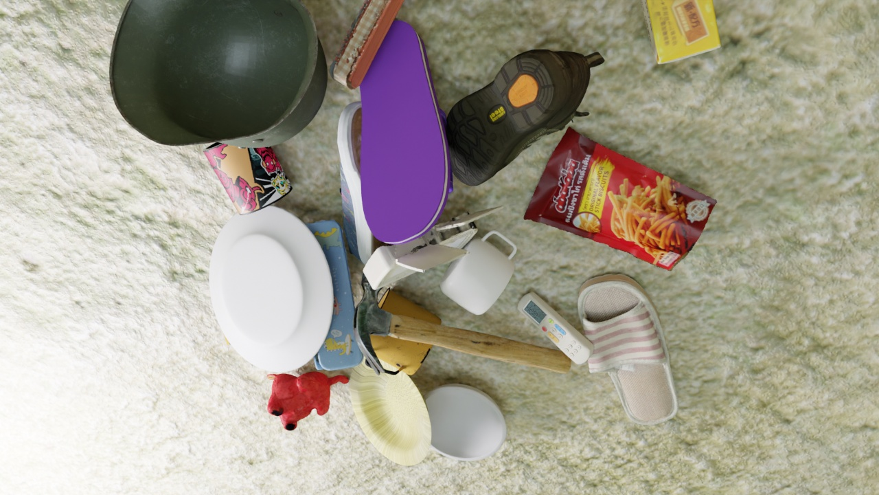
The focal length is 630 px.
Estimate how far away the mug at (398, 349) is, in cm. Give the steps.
Endpoints: (419, 305), (383, 367)
Physical size ≈ 10.5 cm
Size in pixels = √((419 - 383)² + (367 - 305)²) = 72 px
Distance = focal length × physical size / size in pixels = 630 × 10.5 / 72 = 91.9 cm
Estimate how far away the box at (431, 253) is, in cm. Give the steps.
Endpoints: (365, 264), (499, 208)
Physical size ≈ 18.3 cm
Size in pixels = √((499 - 365)² + (264 - 208)²) = 145 px
Distance = focal length × physical size / size in pixels = 630 × 18.3 / 145 = 79.5 cm
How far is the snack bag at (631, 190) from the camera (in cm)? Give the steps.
Endpoints: (543, 170), (693, 246)
Physical size ≈ 21.7 cm
Size in pixels = √((693 - 543)² + (246 - 170)²) = 168 px
Distance = focal length × physical size / size in pixels = 630 × 21.7 / 168 = 81.4 cm
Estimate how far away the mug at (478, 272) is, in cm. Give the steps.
Endpoints: (506, 237), (457, 304)
Physical size ≈ 11.3 cm
Size in pixels = √((506 - 457)² + (304 - 237)²) = 83 px
Distance = focal length × physical size / size in pixels = 630 × 11.3 / 83 = 85.8 cm
